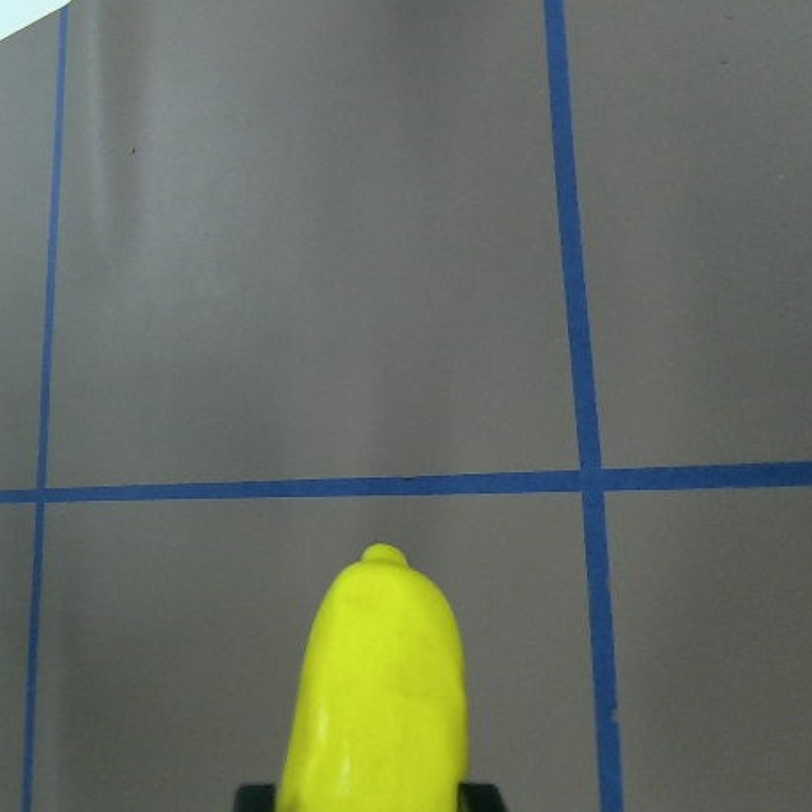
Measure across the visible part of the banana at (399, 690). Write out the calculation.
Real size ≈ 3.6 cm
Opposite edges: (303, 672), (466, 703)
Size in the image = sqrt((466 - 303)^2 + (703 - 672)^2) = 166 px
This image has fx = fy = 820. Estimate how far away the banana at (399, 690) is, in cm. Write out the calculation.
Depth = focal length * real size / size in the image = 820 * 3.6 / 166 = 17.8 cm
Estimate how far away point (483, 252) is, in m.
0.426
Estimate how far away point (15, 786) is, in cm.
57.9
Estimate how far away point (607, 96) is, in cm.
39.9
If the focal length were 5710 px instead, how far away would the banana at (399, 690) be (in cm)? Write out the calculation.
Depth = focal length * real size / size in the image = 5710 * 3.6 / 166 = 123.8 cm
